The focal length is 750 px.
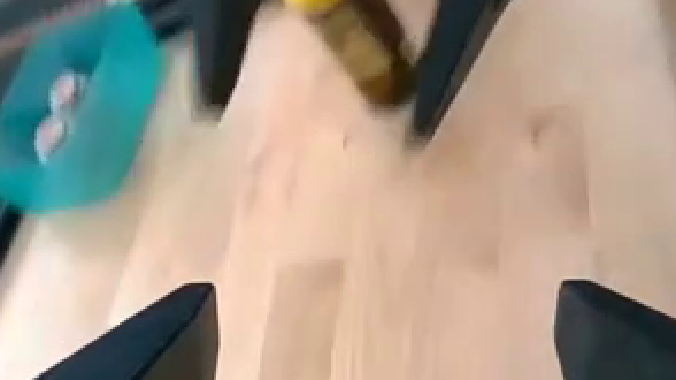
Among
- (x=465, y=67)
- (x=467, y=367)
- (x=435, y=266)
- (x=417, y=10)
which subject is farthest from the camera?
(x=417, y=10)

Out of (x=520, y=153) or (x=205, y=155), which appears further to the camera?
(x=205, y=155)

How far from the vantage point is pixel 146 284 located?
1.699 feet

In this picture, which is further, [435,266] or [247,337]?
[247,337]

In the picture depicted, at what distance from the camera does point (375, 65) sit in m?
0.459

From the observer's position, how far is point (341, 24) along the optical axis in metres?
0.433

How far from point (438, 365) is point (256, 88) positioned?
0.983 ft

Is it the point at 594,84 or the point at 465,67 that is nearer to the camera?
the point at 465,67

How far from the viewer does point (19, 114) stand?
665 millimetres

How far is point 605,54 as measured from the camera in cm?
43.0

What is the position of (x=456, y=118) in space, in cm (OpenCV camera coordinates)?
(7.2, -4.3, 45.9)

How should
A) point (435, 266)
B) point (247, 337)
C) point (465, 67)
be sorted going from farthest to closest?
point (247, 337), point (435, 266), point (465, 67)

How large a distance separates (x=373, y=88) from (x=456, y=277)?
0.465 feet

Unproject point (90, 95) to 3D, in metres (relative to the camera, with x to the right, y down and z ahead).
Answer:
(-0.198, -0.075, 0.588)

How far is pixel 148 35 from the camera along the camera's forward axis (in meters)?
0.660

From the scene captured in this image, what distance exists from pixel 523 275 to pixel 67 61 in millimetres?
516

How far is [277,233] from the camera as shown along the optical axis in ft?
1.578

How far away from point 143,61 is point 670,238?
0.464 meters

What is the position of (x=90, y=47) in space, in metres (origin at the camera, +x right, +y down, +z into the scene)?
(-0.235, -0.135, 0.699)

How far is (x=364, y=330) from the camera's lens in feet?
1.320

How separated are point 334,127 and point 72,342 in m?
0.240

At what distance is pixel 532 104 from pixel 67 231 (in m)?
0.387

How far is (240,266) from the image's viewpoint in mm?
480
